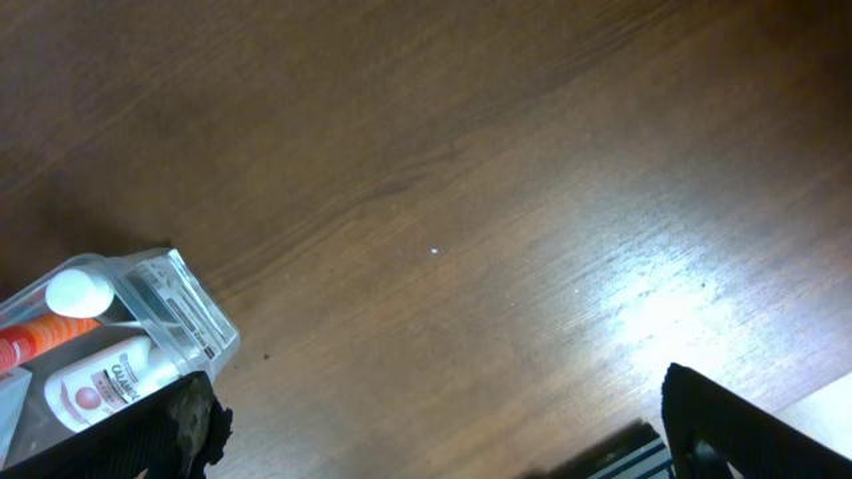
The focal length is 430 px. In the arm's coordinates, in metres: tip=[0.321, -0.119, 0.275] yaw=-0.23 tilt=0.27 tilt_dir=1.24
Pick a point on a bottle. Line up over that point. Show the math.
Bottle: at (93, 387)
Where the gripper would land: (414, 225)
Gap right in the image ≈ -0.269 m
Gap up in the image ≈ -0.135 m
Image right, in the arm's axes = (cos(yaw), sin(yaw)) = (cos(-0.23), sin(-0.23)) = (0.974, -0.228)
Image up, in the arm's axes = (-sin(yaw), cos(yaw)) = (0.228, 0.974)
Move = gap right × image right + gap up × image up = -0.269 × (0.974, -0.228) + (-0.135) × (0.228, 0.974) = (-0.293, -0.070) m
Target = tip + move = (0.321, -0.119) + (-0.293, -0.070) = (0.028, -0.189) m
Length of the move = √((-0.293)² + (-0.070)²) = 0.301 m
Lined up already (within 0.02 m)? 0.301 ≥ 0.02, so no
